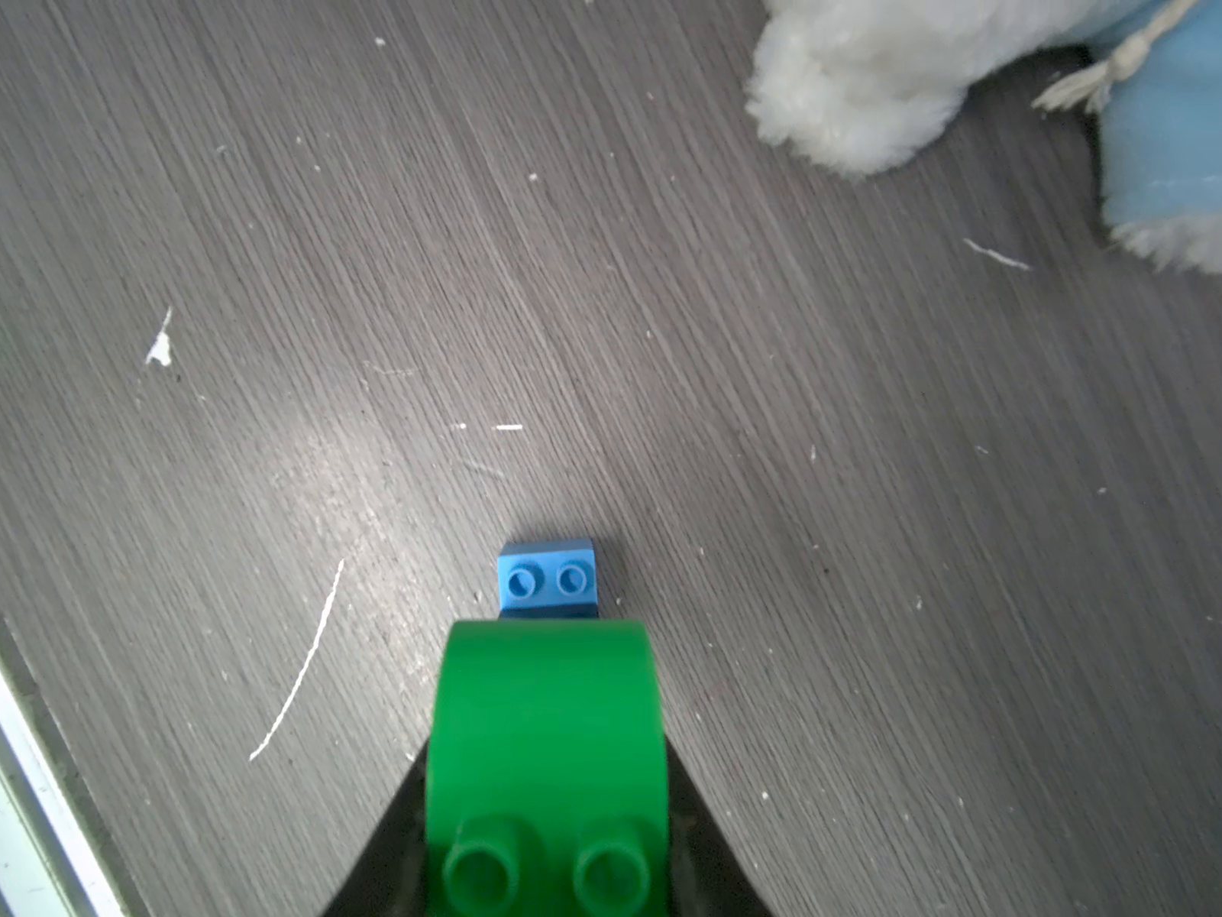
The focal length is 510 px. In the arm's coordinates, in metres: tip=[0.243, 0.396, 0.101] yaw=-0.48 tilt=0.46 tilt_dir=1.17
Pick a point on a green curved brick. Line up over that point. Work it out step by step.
Green curved brick: pixel (545, 762)
Spot straight below the gripper: (560, 755)
Gap right in the picture ≈ -0.002 m
Gap up in the picture ≈ 0.014 m
Picture right, in the arm's axes = (cos(yaw), sin(yaw)) = (cos(-0.48), sin(-0.48)) = (0.887, -0.462)
Picture up, in the arm's axes = (-sin(yaw), cos(yaw)) = (0.462, 0.887)
Move = gap right × picture right + gap up × picture up = -0.002 × (0.887, -0.462) + 0.014 × (0.462, 0.887) = (0.005, 0.013) m
New position = tip + move = (0.243, 0.396) + (0.005, 0.013) = (0.248, 0.409) m
Distance to move = √(0.005² + 0.013²) = 0.014 m
Lined up to begin with (within 0.02 m)? 0.014 < 0.02, so yes
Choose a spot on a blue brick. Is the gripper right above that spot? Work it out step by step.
Blue brick: pixel (550, 571)
Spot straight below the gripper: (560, 755)
Gap right in the picture ≈ -0.006 m
Gap up in the picture ≈ 0.018 m
Picture right, in the arm's axes = (cos(yaw), sin(yaw)) = (cos(-0.48), sin(-0.48)) = (0.887, -0.462)
Picture up, in the arm's axes = (-sin(yaw), cos(yaw)) = (0.462, 0.887)
Move = gap right × picture right + gap up × picture up = -0.006 × (0.887, -0.462) + 0.018 × (0.462, 0.887) = (0.003, 0.019) m
New position = tip + move = (0.243, 0.396) + (0.003, 0.019) = (0.246, 0.415) m
Distance to move = √(0.003² + 0.019²) = 0.019 m
Lined up (within 0.02 m)? 0.019 < 0.02, so yes
